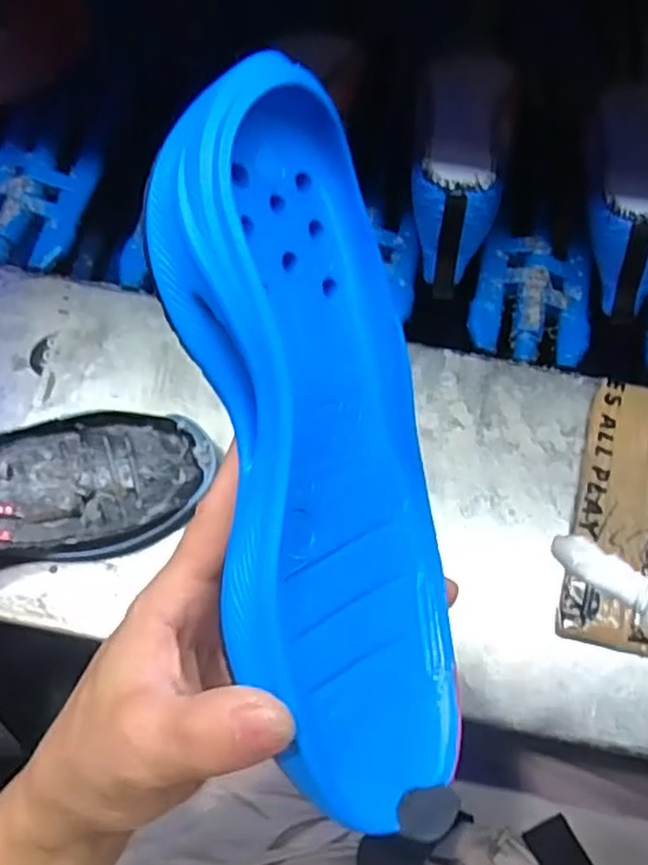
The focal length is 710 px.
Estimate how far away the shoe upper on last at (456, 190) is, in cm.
54.5
